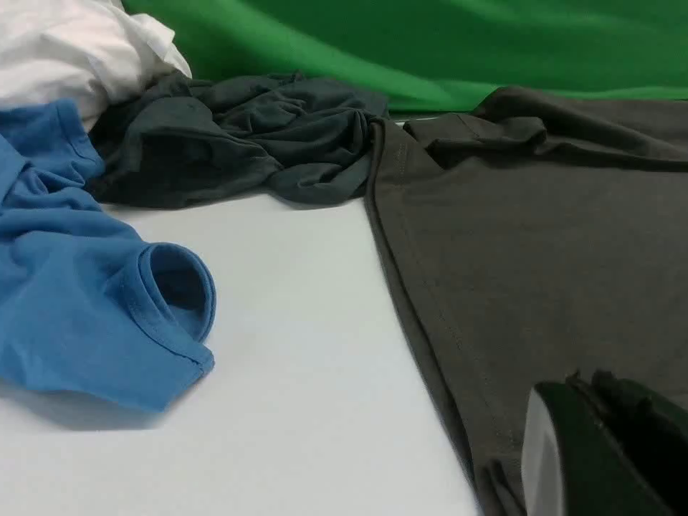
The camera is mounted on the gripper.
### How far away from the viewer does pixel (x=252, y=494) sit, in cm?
Roughly 28.1 cm from the viewpoint.

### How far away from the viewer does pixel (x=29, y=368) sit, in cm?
Roughly 32.6 cm from the viewpoint.

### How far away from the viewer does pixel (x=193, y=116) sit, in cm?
Roughly 49.5 cm from the viewpoint.

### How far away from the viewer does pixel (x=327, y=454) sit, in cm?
Roughly 29.8 cm from the viewpoint.

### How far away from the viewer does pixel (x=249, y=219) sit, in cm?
Roughly 48.9 cm from the viewpoint.

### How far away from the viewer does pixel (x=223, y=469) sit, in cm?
Roughly 29.4 cm from the viewpoint.

